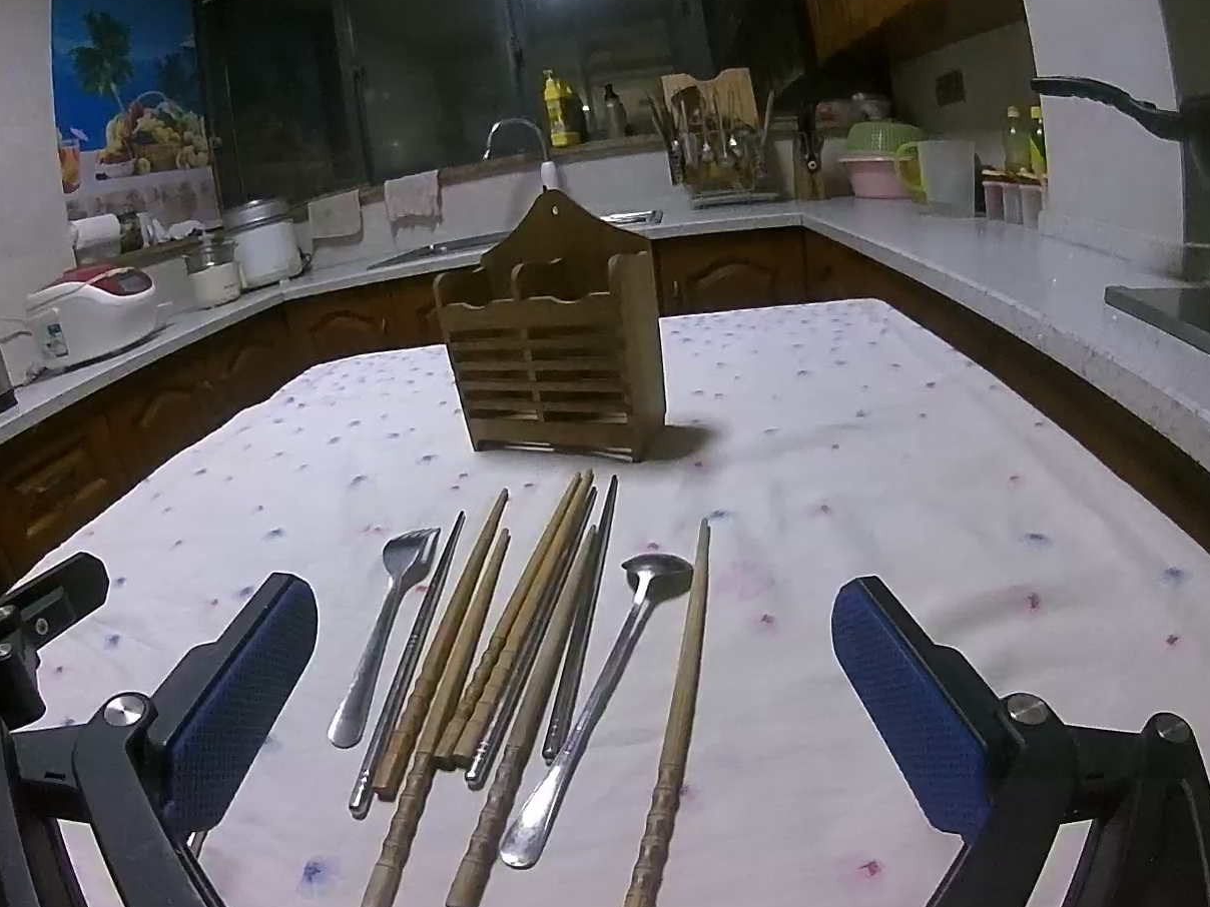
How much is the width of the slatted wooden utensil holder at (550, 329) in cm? 15.3 cm.
